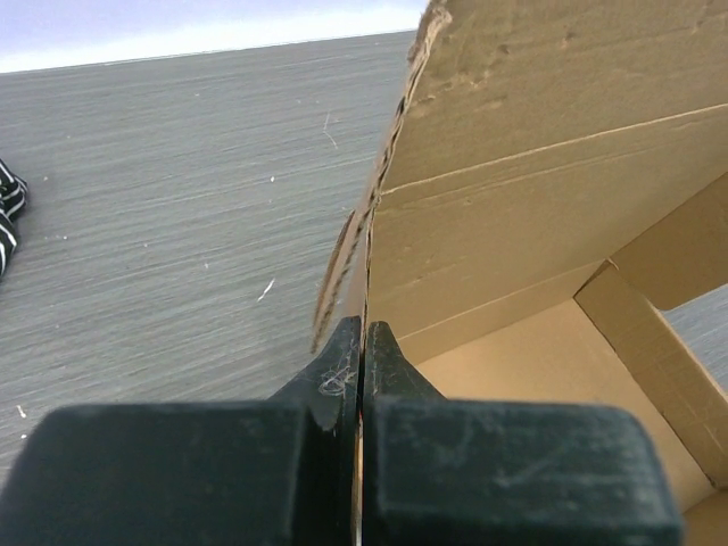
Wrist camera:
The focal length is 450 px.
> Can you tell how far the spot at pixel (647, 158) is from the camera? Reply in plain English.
The range from the camera to the spot at pixel (647, 158) is 19.6cm.
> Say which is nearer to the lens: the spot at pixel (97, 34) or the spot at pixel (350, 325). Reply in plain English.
Of the spot at pixel (350, 325) and the spot at pixel (97, 34), the one nearer the lens is the spot at pixel (350, 325).
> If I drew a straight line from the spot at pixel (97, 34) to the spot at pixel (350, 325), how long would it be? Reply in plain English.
The actual distance between the spot at pixel (97, 34) and the spot at pixel (350, 325) is close to 53.5cm.
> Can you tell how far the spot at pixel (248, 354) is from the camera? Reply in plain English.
The z-distance from the camera to the spot at pixel (248, 354) is 34.2cm.
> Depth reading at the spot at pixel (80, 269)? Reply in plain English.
The distance from the camera to the spot at pixel (80, 269) is 35.8cm.
